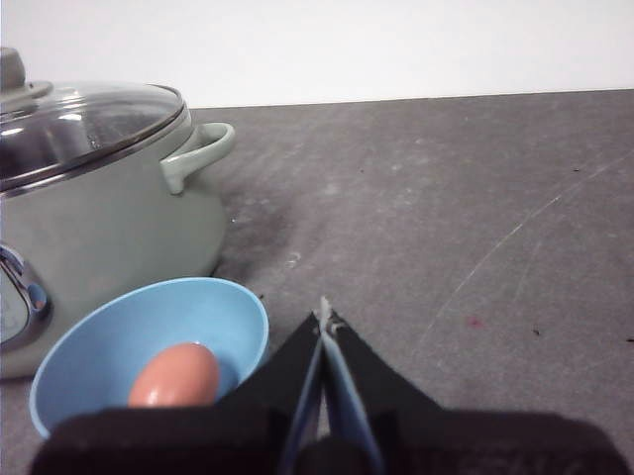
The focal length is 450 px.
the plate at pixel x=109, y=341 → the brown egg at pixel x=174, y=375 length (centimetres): 6
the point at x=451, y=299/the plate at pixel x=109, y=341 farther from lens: point at x=451, y=299
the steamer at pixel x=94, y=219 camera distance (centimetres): 26
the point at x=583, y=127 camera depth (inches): 22
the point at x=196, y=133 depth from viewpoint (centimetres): 33
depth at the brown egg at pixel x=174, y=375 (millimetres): 243
